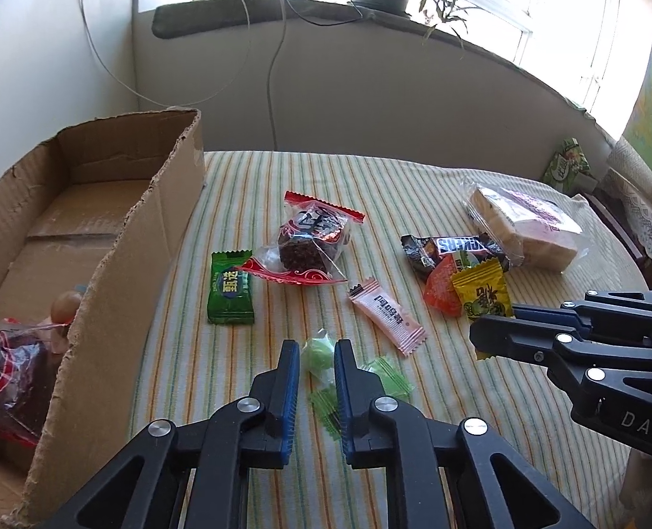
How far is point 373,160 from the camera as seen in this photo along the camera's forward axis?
284mm

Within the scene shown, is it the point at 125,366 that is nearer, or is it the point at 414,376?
the point at 125,366

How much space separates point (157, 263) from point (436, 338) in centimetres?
15.5

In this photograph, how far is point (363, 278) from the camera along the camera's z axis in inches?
6.89

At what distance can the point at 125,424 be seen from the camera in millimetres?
87

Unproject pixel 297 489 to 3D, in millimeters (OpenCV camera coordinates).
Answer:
(-10, 88, 89)

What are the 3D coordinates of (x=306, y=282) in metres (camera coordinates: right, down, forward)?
(-0.009, 0.009, 0.136)

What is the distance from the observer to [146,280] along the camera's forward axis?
0.382 feet

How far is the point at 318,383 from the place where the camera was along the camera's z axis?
0.411ft

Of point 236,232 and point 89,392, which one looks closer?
point 89,392

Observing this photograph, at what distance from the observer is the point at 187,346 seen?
5.01 inches

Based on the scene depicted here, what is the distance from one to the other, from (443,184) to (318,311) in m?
0.208

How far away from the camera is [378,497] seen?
9.0 centimetres

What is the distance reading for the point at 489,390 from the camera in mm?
133

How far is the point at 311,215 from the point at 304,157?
0.133m

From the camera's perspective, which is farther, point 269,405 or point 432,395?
point 432,395

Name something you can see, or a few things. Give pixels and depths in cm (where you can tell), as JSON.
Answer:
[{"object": "red-edged brownie bag", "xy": [315, 243], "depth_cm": 14.4}, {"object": "light green wrapped candy", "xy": [319, 365], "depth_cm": 12.3}, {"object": "cardboard box", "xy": [147, 224], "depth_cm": 11.0}, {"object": "dark green packet", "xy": [231, 288], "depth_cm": 14.7}, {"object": "small round candy", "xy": [65, 307]}, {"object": "pink sachet", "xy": [386, 317], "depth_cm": 15.2}]

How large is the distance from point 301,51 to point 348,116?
17.5 centimetres
